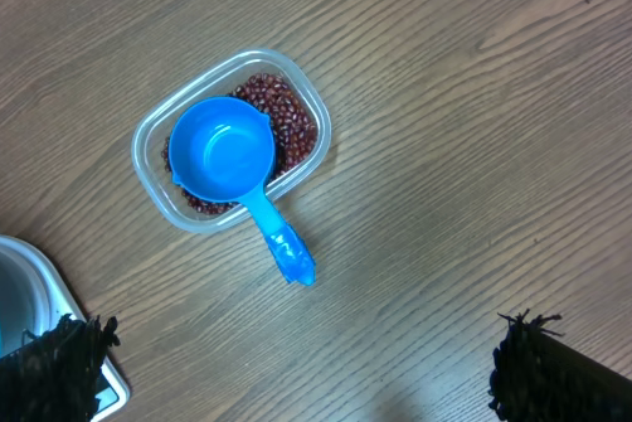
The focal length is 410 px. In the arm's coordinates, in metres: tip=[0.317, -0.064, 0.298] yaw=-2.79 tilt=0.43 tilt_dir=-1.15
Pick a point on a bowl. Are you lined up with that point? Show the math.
Bowl: at (251, 62)
Where the gripper would land: (316, 230)
Gap right in the image: about -0.056 m
Gap up in the image: about 0.147 m
Image right, in the arm's axes = (cos(yaw), sin(yaw)) = (cos(-2.79), sin(-2.79)) = (-0.939, -0.344)
Image up, in the arm's axes = (-sin(yaw), cos(yaw)) = (0.344, -0.939)
Move = gap right * image right + gap up * image up = -0.056 * (-0.939, -0.344) + 0.147 * (0.344, -0.939) = (0.103, -0.119) m
Goal = tip + move = (0.317, -0.064) + (0.103, -0.119) = (0.420, -0.183) m
Length of the move = sqrt(0.103^2 + (-0.119)^2) = 0.157 m
Lined up (within 0.02 m)? 0.157 >= 0.02, so no
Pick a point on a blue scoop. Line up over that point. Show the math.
Blue scoop: at (223, 142)
Where the gripper would land: (316, 230)
Gap right in the image: about -0.085 m
Gap up in the image: about 0.081 m
Image right, in the arm's axes = (cos(yaw), sin(yaw)) = (cos(-2.79), sin(-2.79)) = (-0.939, -0.344)
Image up, in the arm's axes = (-sin(yaw), cos(yaw)) = (0.344, -0.939)
Move = gap right * image right + gap up * image up = -0.085 * (-0.939, -0.344) + 0.081 * (0.344, -0.939) = (0.108, -0.047) m
Goal = tip + move = (0.317, -0.064) + (0.108, -0.047) = (0.425, -0.111) m
Length of the move = sqrt(0.108^2 + (-0.047)^2) = 0.118 m
Lined up to begin with (within 0.02 m)? 0.118 >= 0.02, so no
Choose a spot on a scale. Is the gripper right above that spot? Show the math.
Scale: at (13, 251)
Where the gripper would land: (316, 230)
Gap right in the image: about -0.292 m
Gap up in the image: about -0.022 m
Image right, in the arm's axes = (cos(yaw), sin(yaw)) = (cos(-2.79), sin(-2.79)) = (-0.939, -0.344)
Image up, in the arm's axes = (-sin(yaw), cos(yaw)) = (0.344, -0.939)
Move = gap right * image right + gap up * image up = -0.292 * (-0.939, -0.344) + (-0.022) * (0.344, -0.939) = (0.267, 0.121) m
Goal = tip + move = (0.317, -0.064) + (0.267, 0.121) = (0.584, 0.057) m
Length of the move = sqrt(0.267^2 + 0.121^2) = 0.293 m
Lined up (within 0.02 m)? 0.293 >= 0.02, so no
